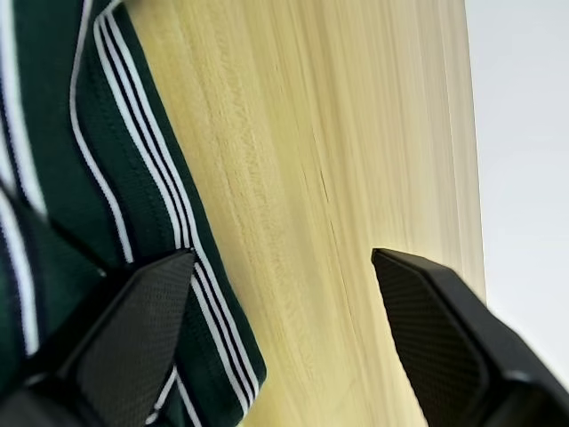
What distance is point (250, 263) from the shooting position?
0.128 meters

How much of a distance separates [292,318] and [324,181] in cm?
8.5

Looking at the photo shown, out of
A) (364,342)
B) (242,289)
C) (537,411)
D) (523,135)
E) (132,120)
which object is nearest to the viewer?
(537,411)

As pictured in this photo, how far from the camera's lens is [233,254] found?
0.121 m

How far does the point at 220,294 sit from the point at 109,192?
5.6 cm

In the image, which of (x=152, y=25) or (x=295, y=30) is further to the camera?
(x=295, y=30)

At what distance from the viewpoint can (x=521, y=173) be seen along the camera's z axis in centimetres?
45.9

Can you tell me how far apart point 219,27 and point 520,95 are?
0.512 m

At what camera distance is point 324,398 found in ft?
0.572

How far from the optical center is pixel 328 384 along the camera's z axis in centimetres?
17.7

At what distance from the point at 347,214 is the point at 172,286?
136mm

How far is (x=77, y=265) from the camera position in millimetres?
75

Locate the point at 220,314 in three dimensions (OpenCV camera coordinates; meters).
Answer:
(-0.026, 0.035, 0.112)

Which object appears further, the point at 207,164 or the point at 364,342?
the point at 364,342

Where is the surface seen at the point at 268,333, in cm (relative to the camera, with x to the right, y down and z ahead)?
(-0.8, 5.2, 13.6)

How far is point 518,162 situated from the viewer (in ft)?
1.492

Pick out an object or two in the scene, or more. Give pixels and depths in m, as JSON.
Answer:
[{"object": "hem", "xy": [133, 204], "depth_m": 0.088}]

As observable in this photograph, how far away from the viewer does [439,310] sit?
6.1cm
